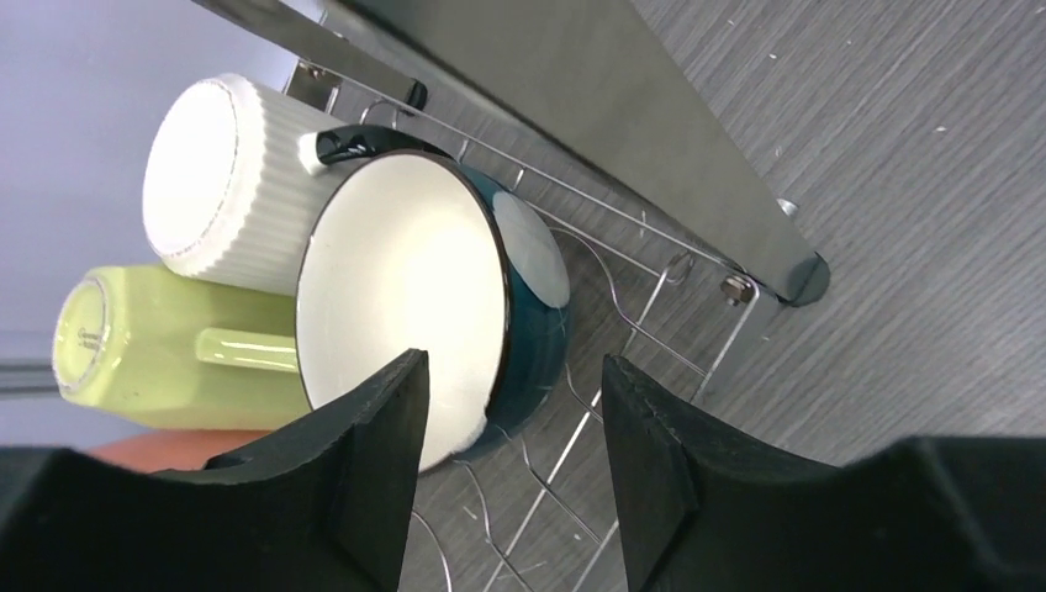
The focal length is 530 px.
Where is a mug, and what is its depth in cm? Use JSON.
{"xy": [233, 197], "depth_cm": 19.2}
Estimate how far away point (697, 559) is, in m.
0.068
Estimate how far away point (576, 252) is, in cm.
27.1
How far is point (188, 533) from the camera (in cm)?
4.7
